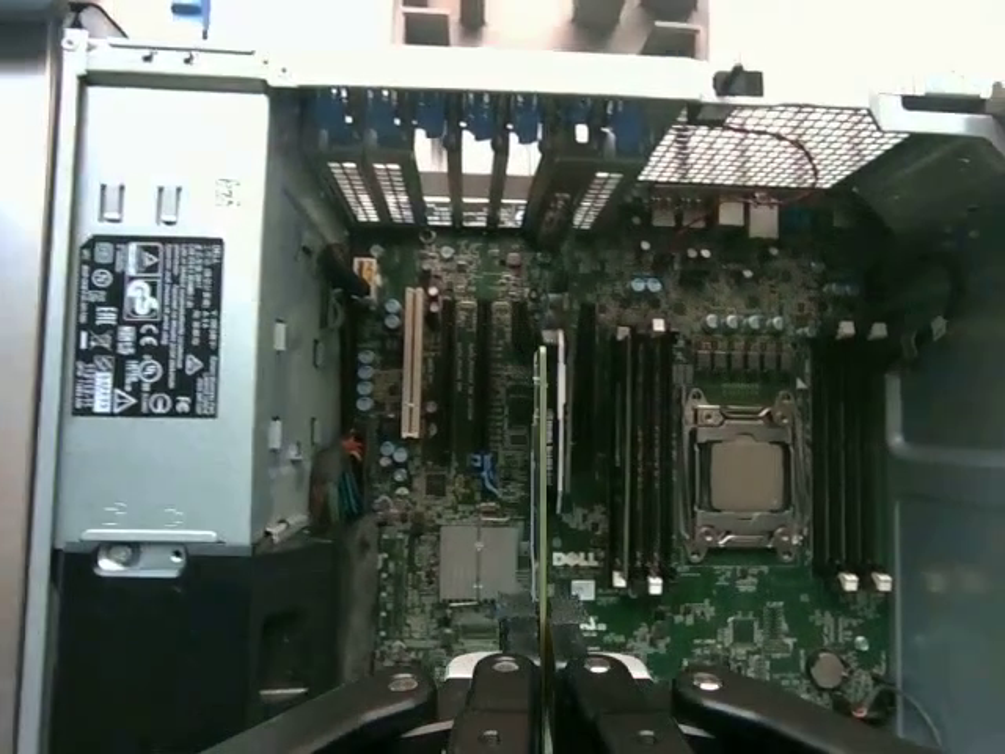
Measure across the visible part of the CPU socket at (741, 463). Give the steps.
Physical size ≈ 8.3 cm
Edge pixels: (741, 407), (741, 547)
Apparent size = 547 − 407 = 140 px
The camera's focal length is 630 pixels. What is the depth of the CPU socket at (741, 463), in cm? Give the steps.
Distance = focal length × physical size ÷ apparent size = 630 × 8.3 ÷ 140 = 37.4 cm
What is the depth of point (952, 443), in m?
0.332
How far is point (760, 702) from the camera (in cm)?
10.2
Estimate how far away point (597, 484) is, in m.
0.370
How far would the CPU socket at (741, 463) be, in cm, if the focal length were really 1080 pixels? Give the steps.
Distance = focal length × physical size ÷ apparent size = 1080 × 8.3 ÷ 140 = 64.0 cm
